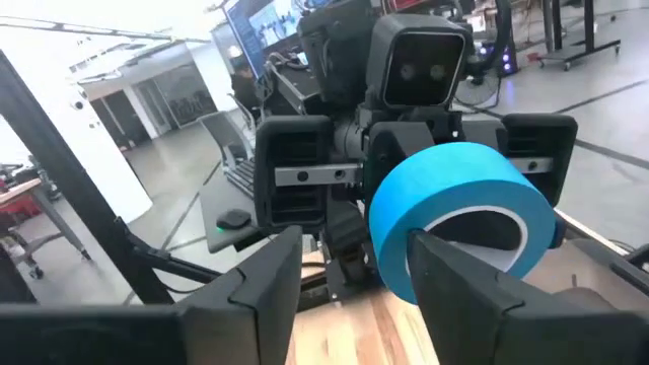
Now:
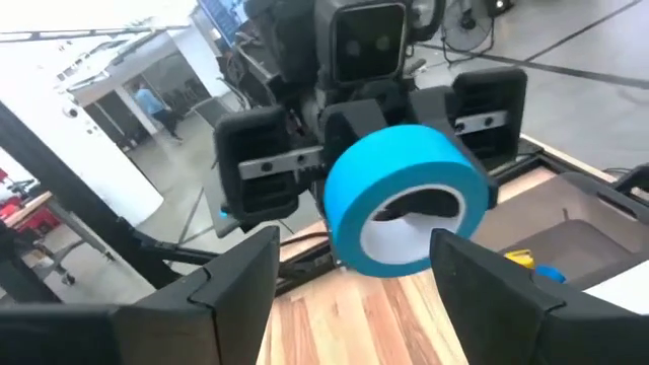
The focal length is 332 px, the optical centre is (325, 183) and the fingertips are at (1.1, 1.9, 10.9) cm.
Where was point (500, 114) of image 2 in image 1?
[544, 160]
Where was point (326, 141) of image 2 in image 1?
[368, 158]
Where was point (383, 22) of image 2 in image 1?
[442, 51]
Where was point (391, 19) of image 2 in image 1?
[450, 49]
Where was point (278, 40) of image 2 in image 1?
[327, 57]
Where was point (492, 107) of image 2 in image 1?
[536, 153]
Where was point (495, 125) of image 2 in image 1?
[538, 170]
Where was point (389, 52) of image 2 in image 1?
[441, 81]
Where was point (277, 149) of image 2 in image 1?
[315, 160]
